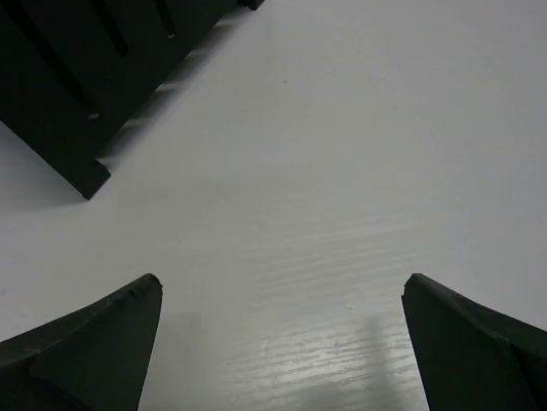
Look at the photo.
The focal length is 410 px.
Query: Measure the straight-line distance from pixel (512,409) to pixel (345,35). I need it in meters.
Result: 0.247 m
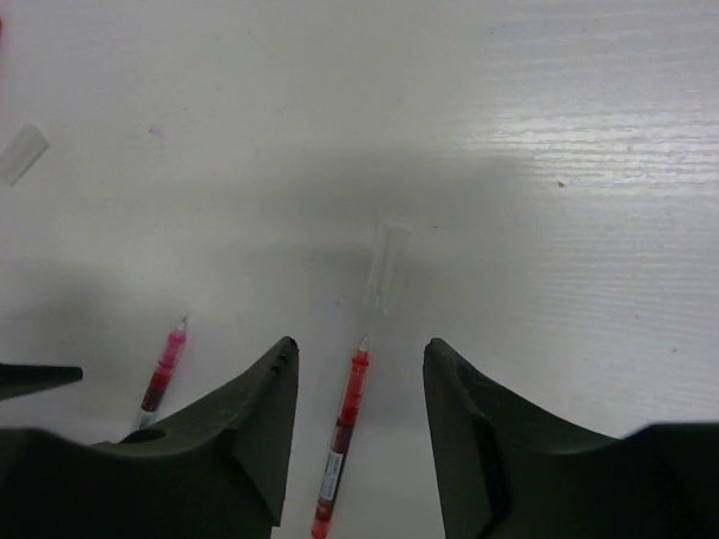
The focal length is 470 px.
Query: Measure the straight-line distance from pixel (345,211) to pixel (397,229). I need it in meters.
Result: 0.026 m
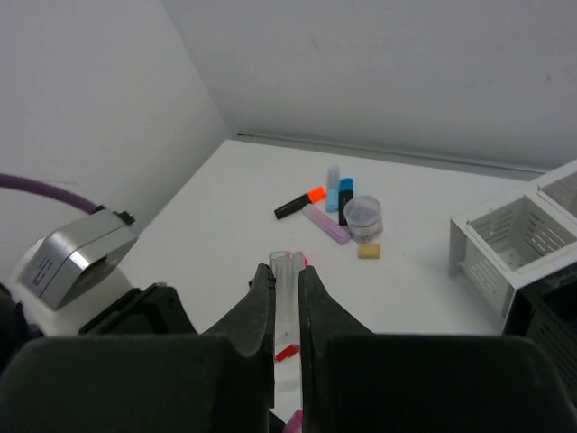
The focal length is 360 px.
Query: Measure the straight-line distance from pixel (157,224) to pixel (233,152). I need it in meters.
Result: 0.256 m
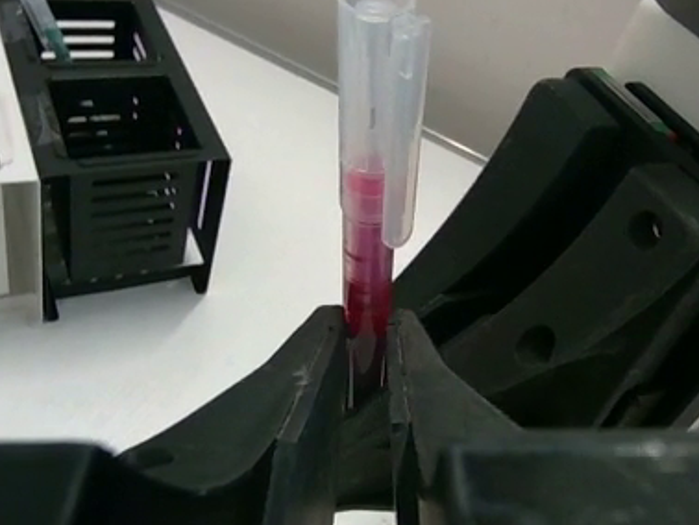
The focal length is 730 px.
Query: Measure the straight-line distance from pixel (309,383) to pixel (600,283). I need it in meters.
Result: 0.069 m
